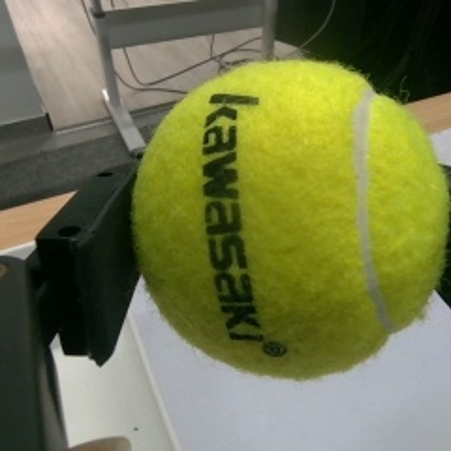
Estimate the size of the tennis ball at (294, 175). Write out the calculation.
Actual size ~ 6.5 cm
Endpoints: (270, 374), (309, 62)
Apparent size = sqrt((309 - 270)**2 + (374 - 62)**2) = 314 px
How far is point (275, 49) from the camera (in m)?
2.35
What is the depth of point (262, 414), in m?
0.28
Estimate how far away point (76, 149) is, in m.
1.62
